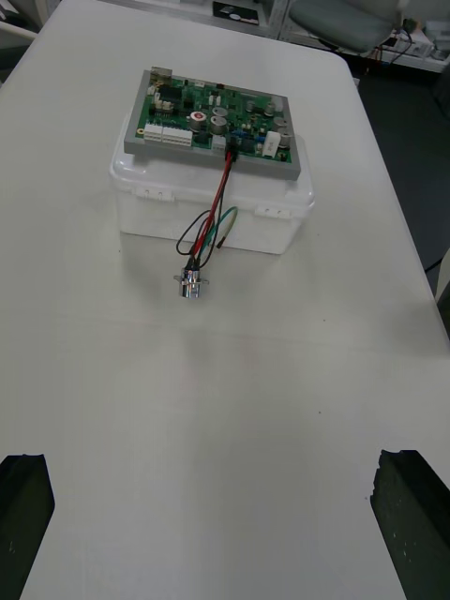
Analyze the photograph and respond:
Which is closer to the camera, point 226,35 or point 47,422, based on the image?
point 47,422

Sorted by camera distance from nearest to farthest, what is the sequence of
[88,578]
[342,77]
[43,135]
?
[88,578]
[43,135]
[342,77]

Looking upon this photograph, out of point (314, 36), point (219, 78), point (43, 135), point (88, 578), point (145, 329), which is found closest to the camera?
point (88, 578)

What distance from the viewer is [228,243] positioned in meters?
0.510

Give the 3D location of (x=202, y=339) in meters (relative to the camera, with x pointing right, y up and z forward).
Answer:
(-0.022, -0.049, 0.434)

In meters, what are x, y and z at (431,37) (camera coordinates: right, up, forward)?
(1.522, 1.894, 2.639)

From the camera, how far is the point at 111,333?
0.417m

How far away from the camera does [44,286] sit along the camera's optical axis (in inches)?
17.15

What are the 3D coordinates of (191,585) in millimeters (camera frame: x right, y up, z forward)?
(-25, -239, 302)

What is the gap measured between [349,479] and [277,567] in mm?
110

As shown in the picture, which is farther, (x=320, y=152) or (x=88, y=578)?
(x=320, y=152)

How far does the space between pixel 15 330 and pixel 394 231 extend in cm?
57.8

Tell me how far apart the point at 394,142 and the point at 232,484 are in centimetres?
242.2

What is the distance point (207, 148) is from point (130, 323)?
21.5 centimetres

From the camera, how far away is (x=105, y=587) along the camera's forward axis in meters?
0.292

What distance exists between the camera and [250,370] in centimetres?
42.2

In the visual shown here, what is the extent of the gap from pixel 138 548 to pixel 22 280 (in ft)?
1.026

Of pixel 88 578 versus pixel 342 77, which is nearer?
pixel 88 578

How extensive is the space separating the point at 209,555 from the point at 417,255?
1.704ft

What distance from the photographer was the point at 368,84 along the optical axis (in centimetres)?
263.5

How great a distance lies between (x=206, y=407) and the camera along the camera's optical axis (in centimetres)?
38.9

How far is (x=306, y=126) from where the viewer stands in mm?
758

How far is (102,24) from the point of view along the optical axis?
0.841m
